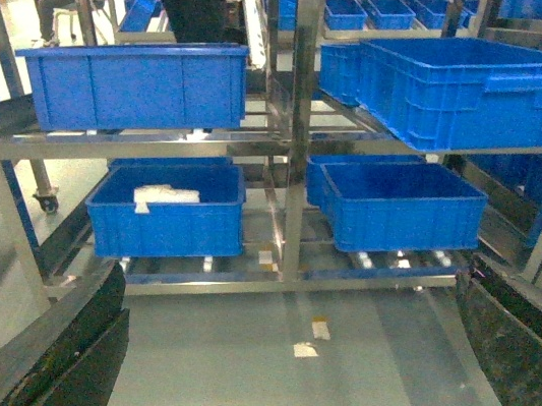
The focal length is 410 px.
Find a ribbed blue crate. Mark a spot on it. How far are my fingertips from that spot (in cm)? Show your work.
Where the fingertips would meet: pixel (296, 266), depth ~ 10.0 cm
Ribbed blue crate: pixel (203, 228), depth ~ 113.3 cm
Ahead = object depth - fingertip depth = 113.3 - 10.0 = 103.3 cm
Right of the fingertips ~ -16.4 cm
Down from the fingertips ~ 13.0 cm
Straight-line distance = sqrt(ahead**2 + right**2 + down**2) = sqrt(103.3**2 + (-16.4)**2 + 13.0**2) = 105.4 cm
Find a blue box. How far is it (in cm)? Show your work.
Position in the image: (131, 85)
Edge pixels: (32, 88), (244, 85)
Apparent size = sqrt((244 - 32)**2 + (88 - 85)**2) = 212 px
True size ~ 45.0 cm
Distance from the camera = focal length * true size / apparent size = 410 * 45.0 / 212 = 87.0 cm
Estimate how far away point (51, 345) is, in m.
0.073
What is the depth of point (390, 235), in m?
1.186
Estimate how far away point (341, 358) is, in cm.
119.4
